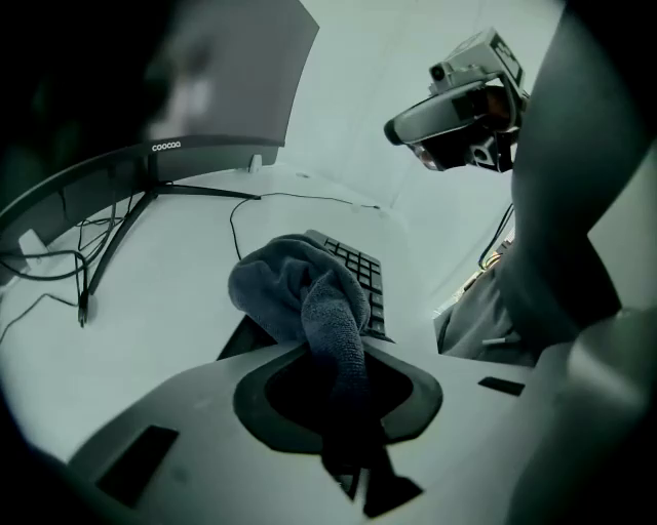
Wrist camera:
[INFO] the keyboard seen at [361, 271] vs the surface at [357, 240] nearer: keyboard seen at [361, 271]
[INFO] farther object (the surface at [363, 351] | the surface at [312, 216]): surface at [312, 216]
[INFO] depth order the surface at [190, 285] vs the surface at [210, 160] - farther: surface at [210, 160]
[INFO] line length the surface at [312, 216] to the keyboard seen at [361, 271] (cm): 18.6
[INFO] the surface at [381, 252] vs the surface at [363, 127] farther: surface at [363, 127]
[INFO] the surface at [363, 127] to the surface at [381, 252] straight line (cm): 62.3
